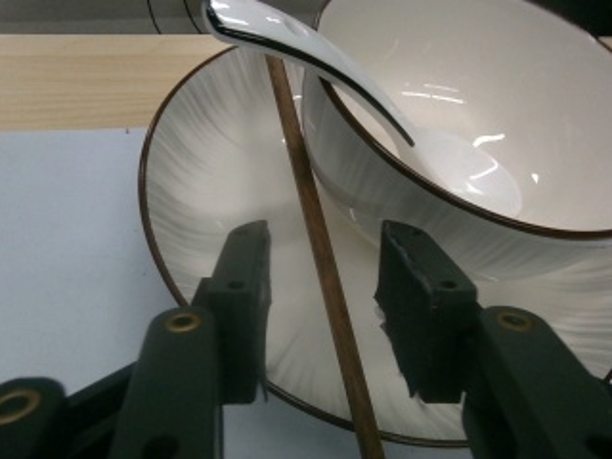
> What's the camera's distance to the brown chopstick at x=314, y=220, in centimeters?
The depth is 11.7 centimetres.
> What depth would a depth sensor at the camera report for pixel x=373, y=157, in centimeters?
10.5 centimetres.
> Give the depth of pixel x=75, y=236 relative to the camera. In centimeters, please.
15.1 centimetres from the camera.
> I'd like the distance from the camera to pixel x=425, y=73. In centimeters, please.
16.4 centimetres.
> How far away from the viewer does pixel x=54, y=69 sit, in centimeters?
About 22.1 centimetres.
